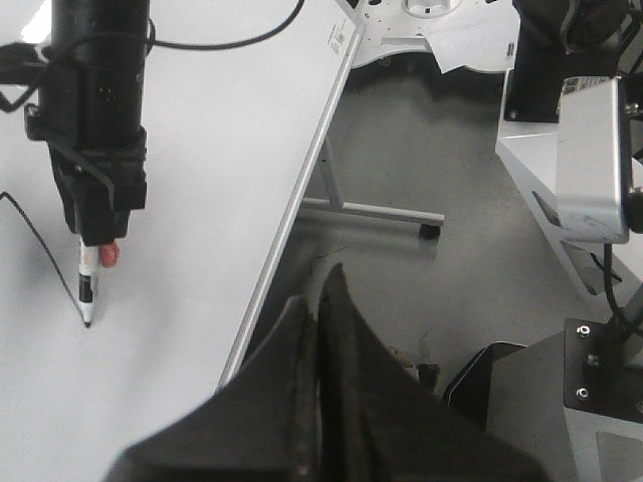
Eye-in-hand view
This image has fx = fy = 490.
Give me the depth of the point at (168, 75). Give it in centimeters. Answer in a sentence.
The distance from the camera to the point at (168, 75) is 51 centimeters.
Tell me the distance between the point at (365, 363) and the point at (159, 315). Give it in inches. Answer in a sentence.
Measured point to point, the point at (365, 363) and the point at (159, 315) are 17 inches apart.
